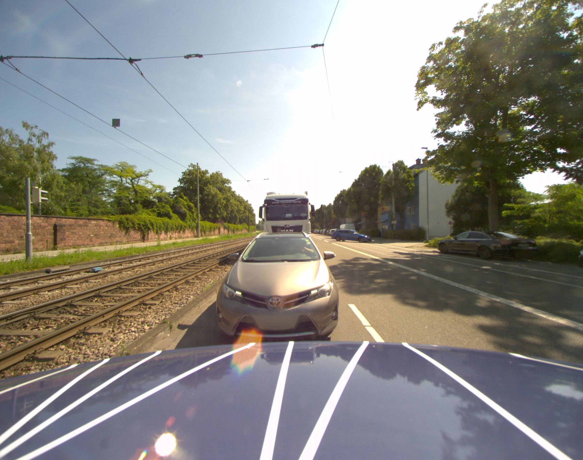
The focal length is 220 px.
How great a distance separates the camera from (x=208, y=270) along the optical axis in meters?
8.50

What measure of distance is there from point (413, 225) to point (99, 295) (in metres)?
36.1

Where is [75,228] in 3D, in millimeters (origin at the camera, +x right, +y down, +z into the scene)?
(-14434, -77, 14738)

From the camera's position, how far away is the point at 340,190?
6360 centimetres

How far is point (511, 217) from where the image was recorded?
18.0m

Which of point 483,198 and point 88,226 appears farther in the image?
point 483,198

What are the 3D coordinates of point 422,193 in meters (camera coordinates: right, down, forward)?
(18.30, -5.05, 30.88)

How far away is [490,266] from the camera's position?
32.1ft

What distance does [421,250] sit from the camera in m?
17.0

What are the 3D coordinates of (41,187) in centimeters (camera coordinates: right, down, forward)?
(-3164, -539, 2800)

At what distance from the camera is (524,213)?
15479 mm

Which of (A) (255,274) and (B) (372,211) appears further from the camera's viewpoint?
(B) (372,211)

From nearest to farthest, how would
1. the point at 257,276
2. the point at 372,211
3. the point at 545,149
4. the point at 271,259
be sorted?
the point at 257,276 → the point at 271,259 → the point at 545,149 → the point at 372,211

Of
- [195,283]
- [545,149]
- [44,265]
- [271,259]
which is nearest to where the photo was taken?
[271,259]

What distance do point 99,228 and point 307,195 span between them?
15708mm

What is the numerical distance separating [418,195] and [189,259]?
31.0m

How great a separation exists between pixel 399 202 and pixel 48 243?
119 ft

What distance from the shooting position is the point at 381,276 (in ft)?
24.1

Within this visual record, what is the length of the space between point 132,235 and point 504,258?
26.2 metres

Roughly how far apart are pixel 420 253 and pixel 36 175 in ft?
134

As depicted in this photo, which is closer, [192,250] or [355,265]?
[355,265]

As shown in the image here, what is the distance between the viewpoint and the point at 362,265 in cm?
952

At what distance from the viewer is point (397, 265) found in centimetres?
929
